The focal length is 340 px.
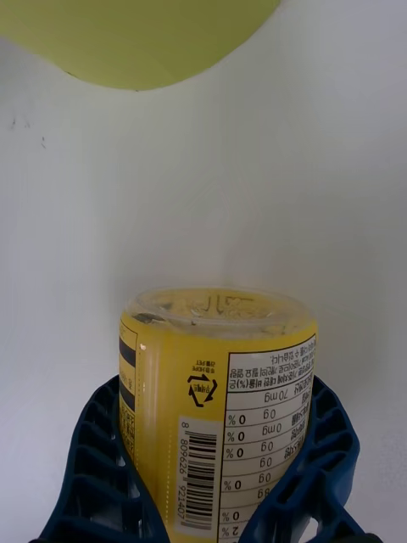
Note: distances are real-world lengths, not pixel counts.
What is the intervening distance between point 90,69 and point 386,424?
19.2cm

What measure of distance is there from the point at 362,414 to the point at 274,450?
67mm

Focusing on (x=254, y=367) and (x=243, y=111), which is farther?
(x=243, y=111)

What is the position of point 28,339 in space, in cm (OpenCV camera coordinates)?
(-9.7, 3.7, 18.6)

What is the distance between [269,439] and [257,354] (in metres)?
0.026

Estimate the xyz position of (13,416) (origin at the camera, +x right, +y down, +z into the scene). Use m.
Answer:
(-0.110, 0.084, 0.194)

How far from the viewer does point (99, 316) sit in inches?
6.74

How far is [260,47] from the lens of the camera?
137 mm

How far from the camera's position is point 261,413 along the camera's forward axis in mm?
89

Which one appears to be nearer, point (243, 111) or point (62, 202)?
point (243, 111)

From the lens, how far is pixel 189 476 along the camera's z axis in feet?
0.293

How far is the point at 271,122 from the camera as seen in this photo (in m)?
0.139

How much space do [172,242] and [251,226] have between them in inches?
1.47

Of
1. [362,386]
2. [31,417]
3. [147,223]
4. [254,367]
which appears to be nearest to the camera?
[254,367]

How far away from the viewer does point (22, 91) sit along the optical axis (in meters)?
0.174

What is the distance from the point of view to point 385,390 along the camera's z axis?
0.135 metres

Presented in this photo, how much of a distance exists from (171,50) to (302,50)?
5.3 centimetres

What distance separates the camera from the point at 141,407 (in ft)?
0.306

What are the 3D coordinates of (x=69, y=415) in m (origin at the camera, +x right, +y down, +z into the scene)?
(-0.072, 0.078, 0.182)

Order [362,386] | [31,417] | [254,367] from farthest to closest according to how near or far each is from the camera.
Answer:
[31,417]
[362,386]
[254,367]

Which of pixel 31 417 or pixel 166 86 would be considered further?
pixel 31 417

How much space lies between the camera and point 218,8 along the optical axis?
11.3 cm
